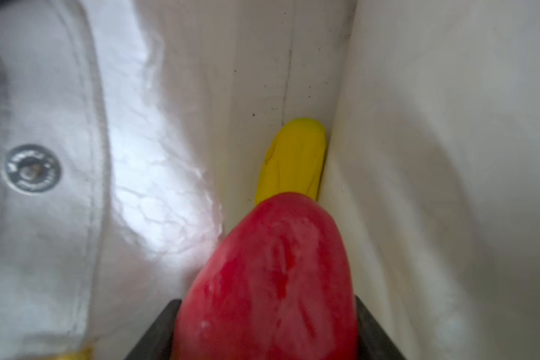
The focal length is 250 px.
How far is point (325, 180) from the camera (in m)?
0.209
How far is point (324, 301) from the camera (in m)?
0.075
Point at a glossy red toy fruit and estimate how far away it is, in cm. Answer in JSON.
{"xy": [270, 295], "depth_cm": 7.4}
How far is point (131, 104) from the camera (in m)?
0.067
